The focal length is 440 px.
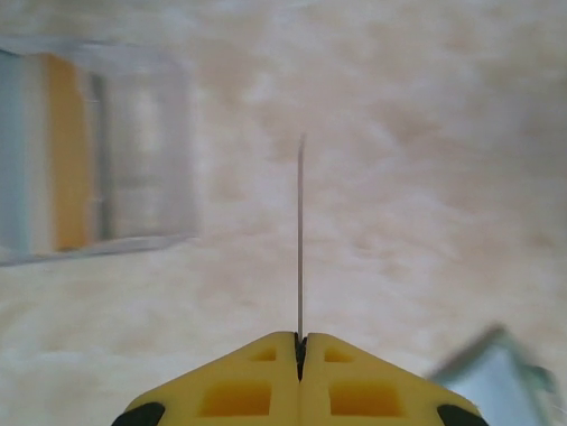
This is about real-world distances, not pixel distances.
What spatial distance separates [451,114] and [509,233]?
101 millimetres

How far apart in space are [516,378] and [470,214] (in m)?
0.13

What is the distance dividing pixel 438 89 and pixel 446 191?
7.3 centimetres

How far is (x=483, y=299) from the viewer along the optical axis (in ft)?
1.06

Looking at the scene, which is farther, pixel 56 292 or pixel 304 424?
pixel 56 292

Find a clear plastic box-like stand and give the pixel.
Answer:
(81, 187)

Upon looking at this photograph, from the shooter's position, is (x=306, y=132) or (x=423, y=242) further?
(x=423, y=242)

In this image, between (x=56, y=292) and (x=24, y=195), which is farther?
(x=56, y=292)

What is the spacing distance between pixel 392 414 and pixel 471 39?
0.32m

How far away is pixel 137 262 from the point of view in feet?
0.86

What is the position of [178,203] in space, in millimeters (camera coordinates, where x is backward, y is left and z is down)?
(-268, 63, -6)

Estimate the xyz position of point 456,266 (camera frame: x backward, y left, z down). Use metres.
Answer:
(-0.316, -0.125, 0.038)

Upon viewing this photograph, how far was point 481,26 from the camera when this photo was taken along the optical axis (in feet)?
1.04

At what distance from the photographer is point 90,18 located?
0.25 metres

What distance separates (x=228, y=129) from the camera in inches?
10.77

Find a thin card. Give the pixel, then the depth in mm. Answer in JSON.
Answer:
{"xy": [300, 238], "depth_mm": 287}

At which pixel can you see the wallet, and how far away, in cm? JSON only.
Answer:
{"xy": [501, 389], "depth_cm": 32.7}

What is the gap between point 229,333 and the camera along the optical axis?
278mm

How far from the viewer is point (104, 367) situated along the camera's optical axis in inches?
10.25

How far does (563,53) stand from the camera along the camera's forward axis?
335mm
